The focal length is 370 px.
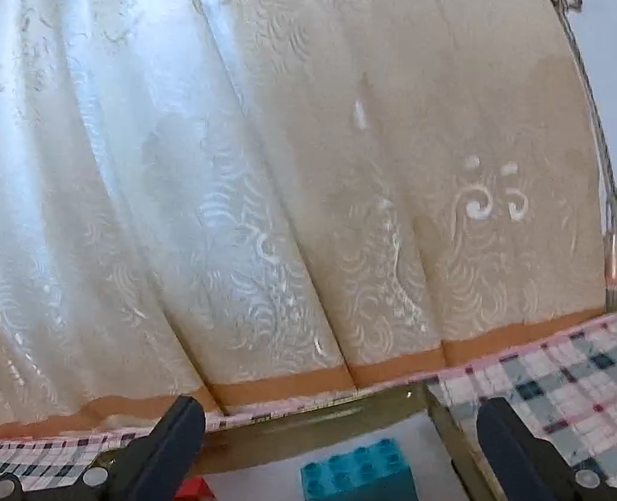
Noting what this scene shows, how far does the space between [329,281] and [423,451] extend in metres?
0.17

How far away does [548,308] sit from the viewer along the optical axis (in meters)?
0.31

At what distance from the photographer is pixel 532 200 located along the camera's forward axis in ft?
0.94

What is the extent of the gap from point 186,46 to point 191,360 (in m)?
0.31

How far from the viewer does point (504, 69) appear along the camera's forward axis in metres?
0.26

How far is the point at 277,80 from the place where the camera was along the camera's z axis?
296 mm

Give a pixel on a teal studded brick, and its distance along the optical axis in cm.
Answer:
(358, 487), 17.0 cm

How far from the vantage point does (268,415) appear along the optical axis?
0.34 meters

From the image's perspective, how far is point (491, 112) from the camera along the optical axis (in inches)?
10.58

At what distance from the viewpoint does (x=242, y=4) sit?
0.29m

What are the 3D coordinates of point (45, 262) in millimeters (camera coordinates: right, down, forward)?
(-336, 3, 380)

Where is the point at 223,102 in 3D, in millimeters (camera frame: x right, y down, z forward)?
(-73, -127, 290)

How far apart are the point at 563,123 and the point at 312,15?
0.797 feet

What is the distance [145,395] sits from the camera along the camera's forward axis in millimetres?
370

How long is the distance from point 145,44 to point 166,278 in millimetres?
231

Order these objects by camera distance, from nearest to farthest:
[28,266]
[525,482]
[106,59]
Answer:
[525,482], [106,59], [28,266]

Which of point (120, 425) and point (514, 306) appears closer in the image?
point (514, 306)

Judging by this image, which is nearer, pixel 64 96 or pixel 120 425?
pixel 64 96
